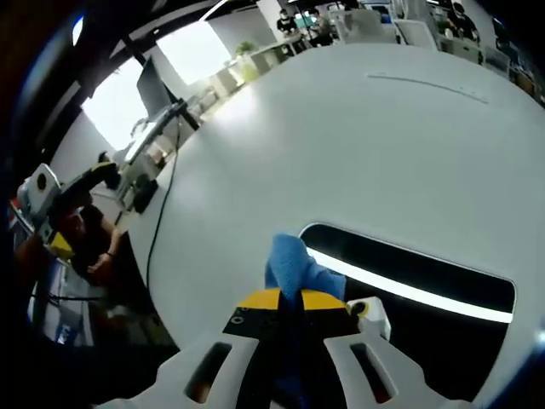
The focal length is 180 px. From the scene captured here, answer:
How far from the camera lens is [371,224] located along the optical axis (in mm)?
139

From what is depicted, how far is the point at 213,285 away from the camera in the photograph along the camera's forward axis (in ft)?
0.555

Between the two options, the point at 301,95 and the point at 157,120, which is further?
the point at 157,120

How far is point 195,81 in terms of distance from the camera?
3252 mm

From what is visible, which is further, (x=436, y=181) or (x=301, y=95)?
(x=301, y=95)

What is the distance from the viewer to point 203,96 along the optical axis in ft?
11.745

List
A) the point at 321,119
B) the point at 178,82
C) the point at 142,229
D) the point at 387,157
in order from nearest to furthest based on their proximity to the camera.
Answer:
the point at 387,157, the point at 321,119, the point at 142,229, the point at 178,82

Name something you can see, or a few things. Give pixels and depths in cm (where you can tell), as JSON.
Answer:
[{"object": "mirror", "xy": [410, 277]}, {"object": "white table", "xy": [341, 146], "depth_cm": 20.1}, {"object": "blue cleaning cloth", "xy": [294, 266], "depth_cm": 11.2}]

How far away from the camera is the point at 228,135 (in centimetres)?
34.7

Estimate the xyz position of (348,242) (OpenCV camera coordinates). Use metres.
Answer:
(0.053, 0.027, 0.136)

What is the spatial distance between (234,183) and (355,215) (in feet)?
0.542

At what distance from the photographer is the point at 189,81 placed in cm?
316.0

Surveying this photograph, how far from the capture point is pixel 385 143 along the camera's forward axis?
17.7 cm

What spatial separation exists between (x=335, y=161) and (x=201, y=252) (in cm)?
19.2

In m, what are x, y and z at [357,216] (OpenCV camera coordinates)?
(0.065, 0.007, 0.149)

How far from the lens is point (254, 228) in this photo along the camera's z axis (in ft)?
0.613

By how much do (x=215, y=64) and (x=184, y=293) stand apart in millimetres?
5251
